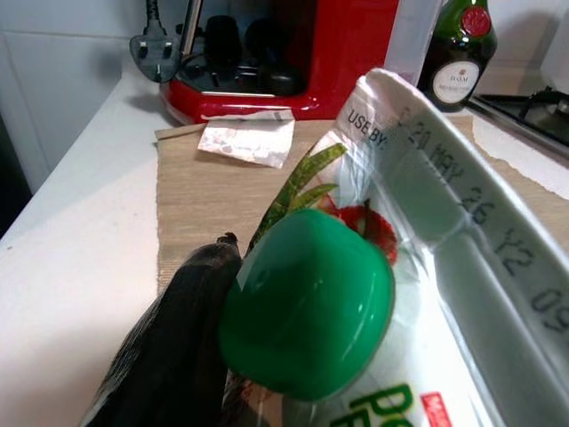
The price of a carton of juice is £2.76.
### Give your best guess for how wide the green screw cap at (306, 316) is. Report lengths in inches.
1.2 inches, roughly.

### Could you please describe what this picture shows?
A carton with a green cap is seen close up over a kitchen counter, with a red appliance, a plug, a scrap of paper and a green bottle behind it.

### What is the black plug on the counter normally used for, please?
It connects an electrical appliance to a wall socket.

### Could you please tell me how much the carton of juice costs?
It costs £2.76.

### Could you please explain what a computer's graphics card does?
It processes and produces the images shown on the screen.

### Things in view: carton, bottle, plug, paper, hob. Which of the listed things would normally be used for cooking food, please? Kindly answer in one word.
Hob

